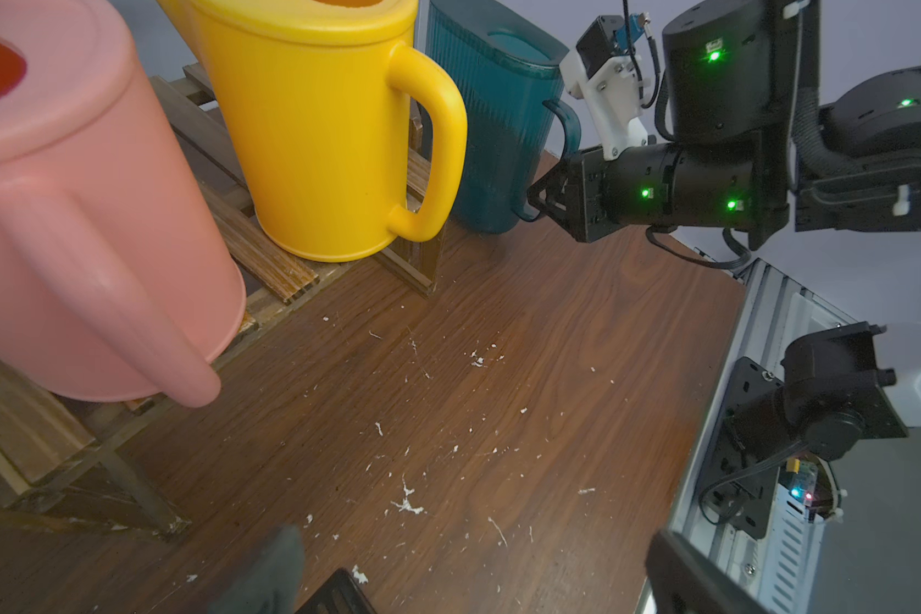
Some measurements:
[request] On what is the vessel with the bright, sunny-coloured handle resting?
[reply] It is resting on a slatted wooden rack.
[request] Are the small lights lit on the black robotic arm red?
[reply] No, they are green.
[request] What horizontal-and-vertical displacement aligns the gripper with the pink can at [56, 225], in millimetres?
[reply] 108mm to the left, 66mm up
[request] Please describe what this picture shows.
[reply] Several colorful containers with handles stand near a black robotic arm at a brown wood-grain table scattered with small white debris.
